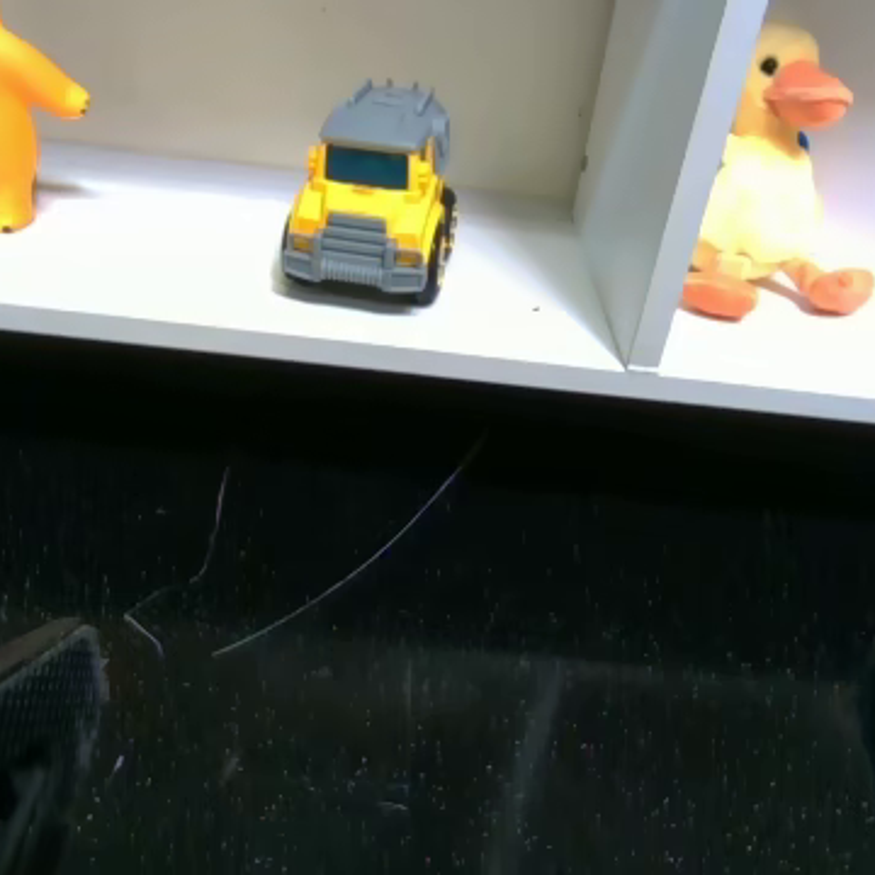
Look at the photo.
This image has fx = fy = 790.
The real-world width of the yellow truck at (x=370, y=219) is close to 2.3 inches.
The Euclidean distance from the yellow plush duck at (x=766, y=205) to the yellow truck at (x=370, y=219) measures 7.1 inches.
